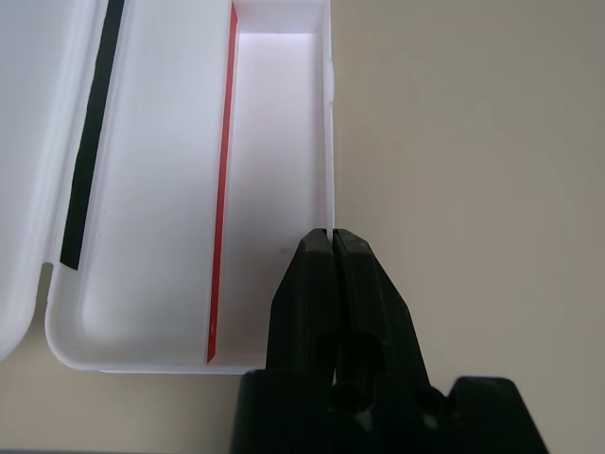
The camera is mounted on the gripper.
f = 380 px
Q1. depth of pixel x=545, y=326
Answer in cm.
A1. about 12 centimeters

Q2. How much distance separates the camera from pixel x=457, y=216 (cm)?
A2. about 13 centimeters

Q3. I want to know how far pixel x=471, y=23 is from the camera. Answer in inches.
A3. about 6 inches

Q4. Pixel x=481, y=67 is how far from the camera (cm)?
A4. about 14 centimeters

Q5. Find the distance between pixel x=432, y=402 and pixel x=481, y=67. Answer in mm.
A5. about 132 millimeters

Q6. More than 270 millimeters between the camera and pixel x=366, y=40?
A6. no

